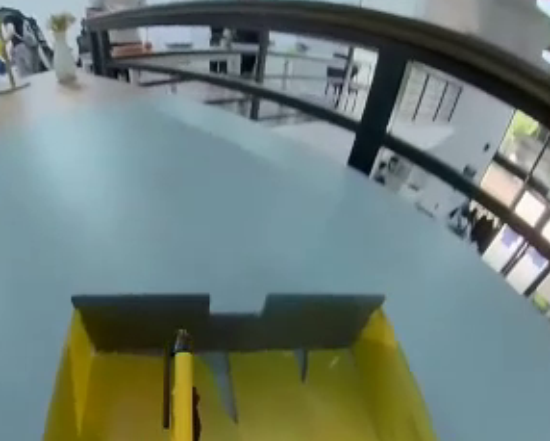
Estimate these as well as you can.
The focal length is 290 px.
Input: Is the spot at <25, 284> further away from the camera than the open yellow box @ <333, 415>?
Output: Yes
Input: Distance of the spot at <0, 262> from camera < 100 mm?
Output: No
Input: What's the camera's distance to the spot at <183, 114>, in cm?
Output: About 64.3 cm
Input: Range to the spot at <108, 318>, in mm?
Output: About 135 mm
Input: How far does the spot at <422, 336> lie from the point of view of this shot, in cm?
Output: About 24.8 cm
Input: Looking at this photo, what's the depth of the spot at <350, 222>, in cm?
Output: About 37.7 cm
